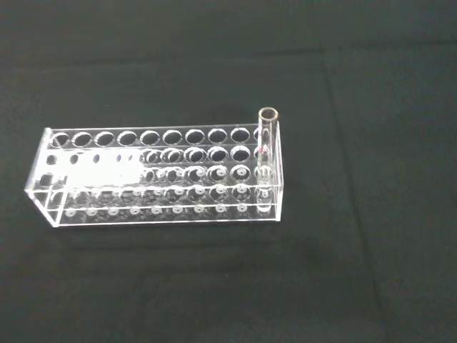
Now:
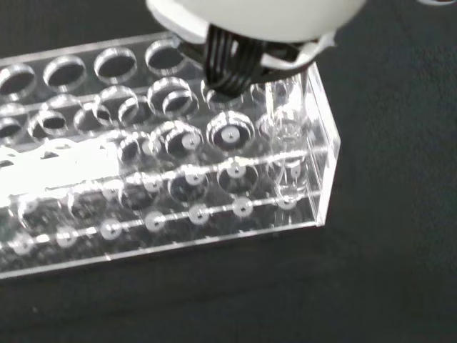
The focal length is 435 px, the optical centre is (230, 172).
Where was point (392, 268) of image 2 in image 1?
[307, 244]
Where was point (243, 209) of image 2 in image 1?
[242, 208]
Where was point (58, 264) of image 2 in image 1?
[150, 221]
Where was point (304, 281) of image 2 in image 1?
[265, 244]
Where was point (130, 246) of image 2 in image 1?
[185, 218]
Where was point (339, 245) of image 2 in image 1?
[285, 231]
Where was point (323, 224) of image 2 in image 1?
[279, 220]
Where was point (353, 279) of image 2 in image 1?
[288, 246]
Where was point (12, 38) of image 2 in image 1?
[129, 99]
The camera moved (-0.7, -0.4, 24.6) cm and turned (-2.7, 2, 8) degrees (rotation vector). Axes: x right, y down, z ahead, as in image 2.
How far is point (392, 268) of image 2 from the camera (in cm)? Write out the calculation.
Match in image 1: (307, 244)
Lens distortion: small
With the camera's turn undone = (307, 244) rotated by (2.7, -2, -8) degrees = (299, 213)
Parallax in x = 299 − 392 = -93 px
Pixels from centre = 299 − 230 = 69 px
Depth = (focal length × move right − pixels from centre × move ahead) / parallax = (435 × (-0.7) − 69 × 24.6) / (-93) = (-304.5 − 1697.4) / (-93) = -2001.9 / (-93) = 21.5 cm
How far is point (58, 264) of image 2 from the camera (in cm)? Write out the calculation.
Match in image 1: (150, 221)
Lens distortion: small
With the camera's turn undone = (150, 221) rotated by (2.7, -2, -8) degrees = (141, 212)
Parallax in x = 141 − 58 = 83 px
Pixels from centre = 141 − 230 = -89 px
Depth = (focal length × move right − pixels from centre × move ahead) / parallax = (435 × (-0.7) − (-89) × 24.6) / 83 = (-304.5 − (-2189.4)) / 83 = 1884.9 / 83 = 22.7 cm
